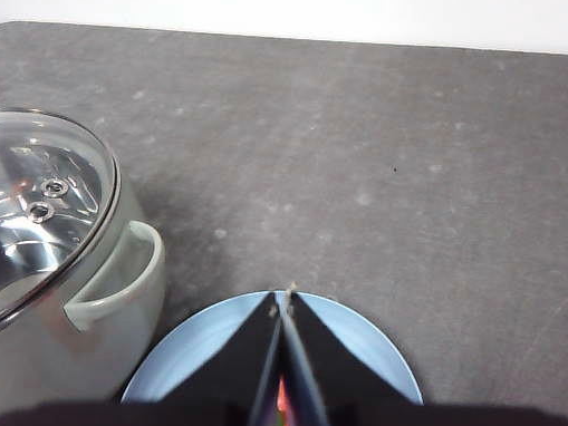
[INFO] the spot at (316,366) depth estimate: 9.0 centimetres
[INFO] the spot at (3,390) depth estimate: 27.5 centimetres
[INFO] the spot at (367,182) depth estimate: 51.7 centimetres
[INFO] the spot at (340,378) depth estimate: 8.6 centimetres
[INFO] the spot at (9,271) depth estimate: 44.0 centimetres
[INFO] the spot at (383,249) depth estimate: 44.9 centimetres
